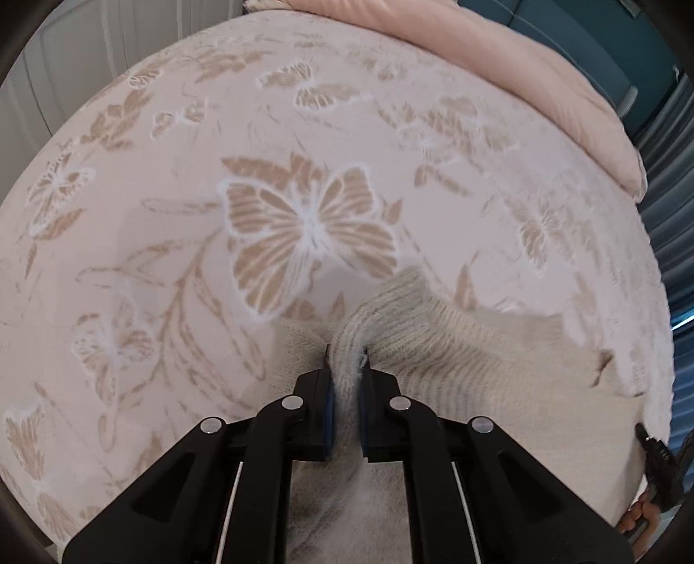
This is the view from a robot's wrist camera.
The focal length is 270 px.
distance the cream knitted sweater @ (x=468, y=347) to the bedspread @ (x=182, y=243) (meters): 0.20
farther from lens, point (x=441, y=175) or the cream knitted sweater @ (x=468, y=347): point (x=441, y=175)
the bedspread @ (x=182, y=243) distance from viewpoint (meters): 0.15
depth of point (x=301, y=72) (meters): 0.26
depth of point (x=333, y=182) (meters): 0.20
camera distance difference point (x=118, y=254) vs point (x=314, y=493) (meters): 0.03
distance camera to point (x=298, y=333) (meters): 0.15
